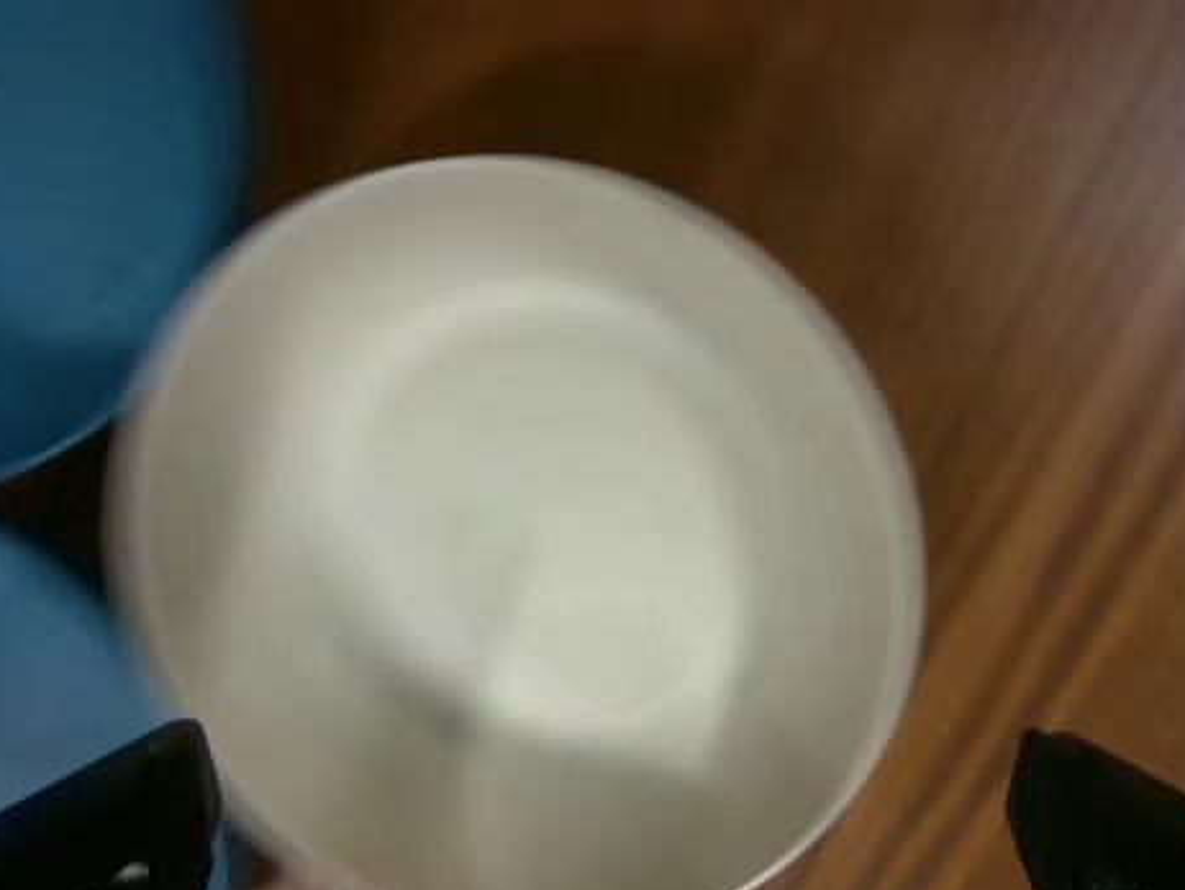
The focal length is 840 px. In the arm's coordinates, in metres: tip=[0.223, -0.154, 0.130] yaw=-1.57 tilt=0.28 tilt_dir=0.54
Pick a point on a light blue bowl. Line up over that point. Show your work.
Light blue bowl: pixel (34, 116)
Where the gripper would land: (711, 488)
Offset right in the picture: about -0.208 m
Offset up in the picture: about 0.107 m
Picture right, in the arm's axes = (cos(yaw), sin(yaw)) = (cos(-1.57), sin(-1.57)) = (0.001, -1.000)
Picture up, in the arm's axes = (-sin(yaw), cos(yaw)) = (1.000, 0.001)
Move = offset right * picture right + offset up * picture up = -0.208 * (0.001, -1.000) + 0.107 * (1.000, 0.001) = (0.107, 0.208) m
Goal = tip + move = (0.223, -0.154) + (0.107, 0.208) = (0.330, 0.054) m
Length of the move = sqrt(0.107^2 + 0.208^2) = 0.234 m
Lined up to begin with (within 0.02 m)? 0.234 >= 0.02, so no
